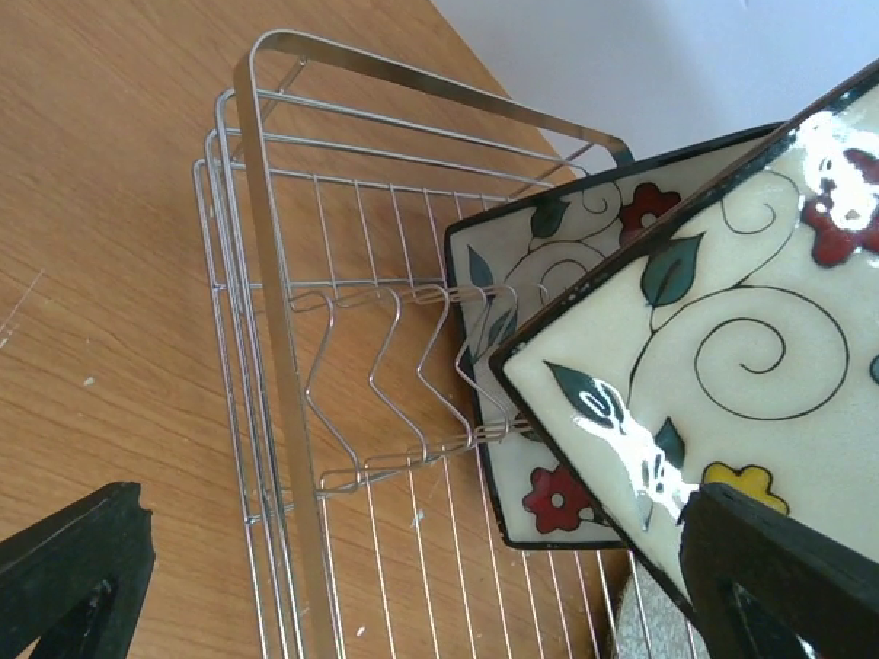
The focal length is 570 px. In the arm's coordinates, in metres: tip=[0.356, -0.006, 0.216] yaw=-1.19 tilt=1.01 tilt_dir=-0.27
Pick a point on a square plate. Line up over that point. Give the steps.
Square plate: pixel (537, 243)
Spot straight below the gripper: (84, 501)
Gap right in the image ≈ 0.210 m
Gap up in the image ≈ 0.150 m
Image right, in the arm's axes = (cos(yaw), sin(yaw)) = (cos(-1.19), sin(-1.19)) = (0.372, -0.928)
Image up, in the arm's axes = (-sin(yaw), cos(yaw)) = (0.928, 0.372)
Move = gap right × image right + gap up × image up = 0.210 × (0.372, -0.928) + 0.150 × (0.928, 0.372) = (0.217, -0.139) m
New position = tip + move = (0.356, -0.006) + (0.217, -0.139) = (0.573, -0.145) m
Distance to move = √(0.217² + (-0.139)²) = 0.258 m
Already lined up (within 0.02 m)? 0.258 ≥ 0.02, so no
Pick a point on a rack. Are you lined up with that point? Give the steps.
Rack: pixel (379, 557)
Spot straight below the gripper: (84, 501)
Gap right in the image ≈ 0.160 m
Gap up in the image ≈ -0.033 m
Image right, in the arm's axes = (cos(yaw), sin(yaw)) = (cos(-1.19), sin(-1.19)) = (0.372, -0.928)
Image up, in the arm's axes = (-sin(yaw), cos(yaw)) = (0.928, 0.372)
Move = gap right × image right + gap up × image up = 0.160 × (0.372, -0.928) + (-0.033) × (0.928, 0.372) = (0.029, -0.161) m
New position = tip + move = (0.356, -0.006) + (0.029, -0.161) = (0.385, -0.167) m
Distance to move = √(0.029² + (-0.161)²) = 0.164 m
Lined up (within 0.02 m)? 0.164 ≥ 0.02, so no
